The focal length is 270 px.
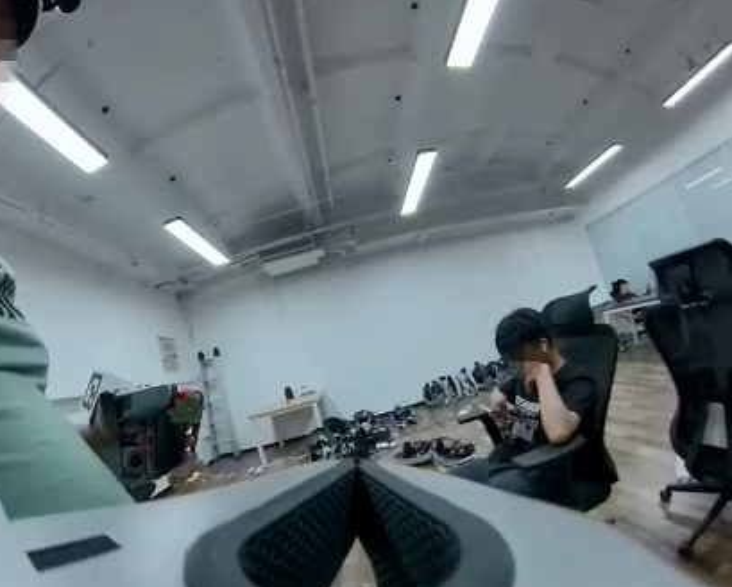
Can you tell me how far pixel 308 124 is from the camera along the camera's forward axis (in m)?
2.61

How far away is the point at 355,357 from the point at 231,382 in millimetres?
2213

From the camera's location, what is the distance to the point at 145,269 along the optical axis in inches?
124.16

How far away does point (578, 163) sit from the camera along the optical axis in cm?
475.1

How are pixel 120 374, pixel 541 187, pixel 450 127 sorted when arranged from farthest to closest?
pixel 541 187
pixel 450 127
pixel 120 374

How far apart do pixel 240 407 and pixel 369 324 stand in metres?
2.66

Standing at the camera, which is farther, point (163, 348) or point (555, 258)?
point (555, 258)

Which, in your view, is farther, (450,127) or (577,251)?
(577,251)

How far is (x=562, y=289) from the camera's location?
15.805 ft

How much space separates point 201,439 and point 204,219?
345.8cm

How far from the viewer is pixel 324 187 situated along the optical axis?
12.280 ft

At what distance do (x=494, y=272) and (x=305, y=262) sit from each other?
11.302 feet

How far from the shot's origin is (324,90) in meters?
2.39

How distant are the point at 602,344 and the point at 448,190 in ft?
14.35

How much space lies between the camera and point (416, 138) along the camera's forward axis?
3479mm

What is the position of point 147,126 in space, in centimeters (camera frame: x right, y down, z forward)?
(-184.9, -151.7, 179.8)

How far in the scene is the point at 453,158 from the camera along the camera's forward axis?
4.11 m

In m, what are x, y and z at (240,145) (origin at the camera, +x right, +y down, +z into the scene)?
(-1.273, -1.562, 2.532)

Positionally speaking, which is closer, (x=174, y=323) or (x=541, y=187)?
(x=174, y=323)

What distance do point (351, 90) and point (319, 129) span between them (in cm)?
52.3

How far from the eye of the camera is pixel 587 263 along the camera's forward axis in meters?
4.98

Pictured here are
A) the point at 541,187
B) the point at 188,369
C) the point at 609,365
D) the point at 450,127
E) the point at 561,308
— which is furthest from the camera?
the point at 541,187

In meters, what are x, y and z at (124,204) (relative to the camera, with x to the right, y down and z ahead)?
(-2.624, -1.064, 2.348)
